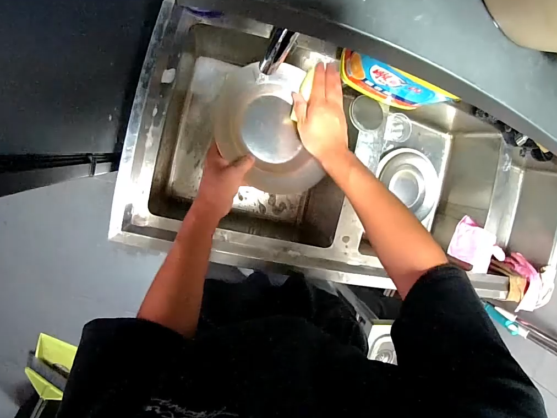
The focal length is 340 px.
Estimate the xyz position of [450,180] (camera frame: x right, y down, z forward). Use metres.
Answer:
(0.568, -0.090, 1.013)

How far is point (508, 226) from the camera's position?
3.856 ft

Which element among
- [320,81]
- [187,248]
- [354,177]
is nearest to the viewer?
[187,248]

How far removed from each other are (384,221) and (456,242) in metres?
0.588

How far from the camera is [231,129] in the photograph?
52.9 cm

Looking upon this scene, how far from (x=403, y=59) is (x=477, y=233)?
0.870m

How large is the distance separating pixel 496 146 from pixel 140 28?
964 mm

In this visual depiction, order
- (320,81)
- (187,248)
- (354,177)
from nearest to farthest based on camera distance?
1. (187,248)
2. (354,177)
3. (320,81)

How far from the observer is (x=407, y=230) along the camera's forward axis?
43.7cm

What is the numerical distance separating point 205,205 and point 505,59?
1.351ft

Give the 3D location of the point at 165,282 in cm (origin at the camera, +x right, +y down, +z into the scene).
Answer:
(-15.1, 10.0, 43.2)

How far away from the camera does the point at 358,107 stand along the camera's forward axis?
2.253ft

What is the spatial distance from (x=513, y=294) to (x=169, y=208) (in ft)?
3.660

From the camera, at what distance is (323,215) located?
0.907 metres

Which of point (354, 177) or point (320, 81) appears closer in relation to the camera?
point (354, 177)

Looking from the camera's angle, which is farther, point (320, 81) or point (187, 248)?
point (320, 81)

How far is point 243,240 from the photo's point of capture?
70.2 centimetres

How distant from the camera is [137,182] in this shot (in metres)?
0.635

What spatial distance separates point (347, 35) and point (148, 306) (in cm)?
40.2

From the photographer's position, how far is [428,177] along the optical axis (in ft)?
3.364

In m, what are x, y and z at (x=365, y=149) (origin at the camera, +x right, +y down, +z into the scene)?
(0.193, -0.130, 0.723)

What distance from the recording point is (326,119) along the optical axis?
53.5cm
